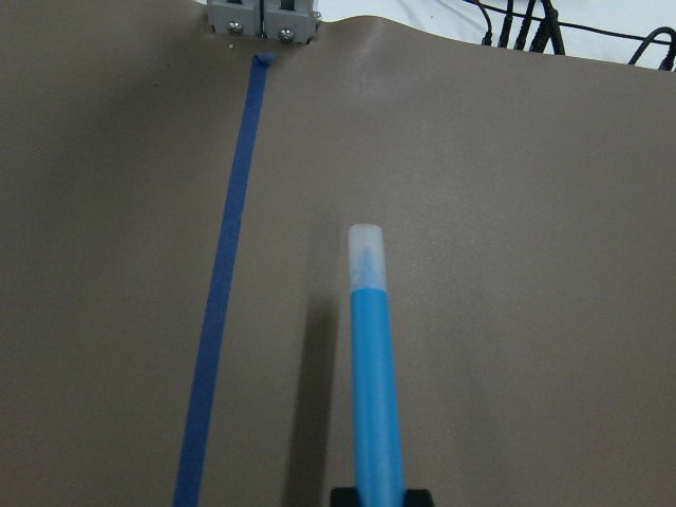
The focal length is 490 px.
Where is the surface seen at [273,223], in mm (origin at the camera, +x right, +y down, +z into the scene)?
(-35, -15, 261)

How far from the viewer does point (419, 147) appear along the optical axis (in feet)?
0.980

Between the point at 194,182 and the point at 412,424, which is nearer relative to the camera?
the point at 412,424

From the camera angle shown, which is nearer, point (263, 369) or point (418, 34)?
point (263, 369)

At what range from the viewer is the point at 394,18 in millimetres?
519

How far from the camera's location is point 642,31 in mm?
555

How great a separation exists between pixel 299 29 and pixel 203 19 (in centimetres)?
6.6

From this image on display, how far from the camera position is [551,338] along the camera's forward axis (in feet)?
0.821

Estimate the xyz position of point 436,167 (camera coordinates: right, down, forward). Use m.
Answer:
(0.059, -0.051, 0.293)

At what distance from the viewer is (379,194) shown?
278 mm

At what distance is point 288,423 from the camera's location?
214 mm

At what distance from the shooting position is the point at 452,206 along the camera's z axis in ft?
0.922

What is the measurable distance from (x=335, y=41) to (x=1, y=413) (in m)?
0.281

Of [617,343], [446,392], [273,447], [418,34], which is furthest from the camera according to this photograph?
[418,34]

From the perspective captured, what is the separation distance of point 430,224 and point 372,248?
0.263 feet

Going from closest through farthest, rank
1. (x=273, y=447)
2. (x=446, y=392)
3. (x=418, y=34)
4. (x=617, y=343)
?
1. (x=273, y=447)
2. (x=446, y=392)
3. (x=617, y=343)
4. (x=418, y=34)

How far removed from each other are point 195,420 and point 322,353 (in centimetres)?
6.3

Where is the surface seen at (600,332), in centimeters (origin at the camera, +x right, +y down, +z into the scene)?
(13.8, 4.2, 25.5)

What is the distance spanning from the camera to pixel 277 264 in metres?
0.250

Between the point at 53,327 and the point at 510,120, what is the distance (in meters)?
0.288

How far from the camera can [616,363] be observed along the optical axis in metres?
0.248

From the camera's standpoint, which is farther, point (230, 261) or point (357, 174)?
point (357, 174)

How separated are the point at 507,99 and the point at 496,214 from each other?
0.095m
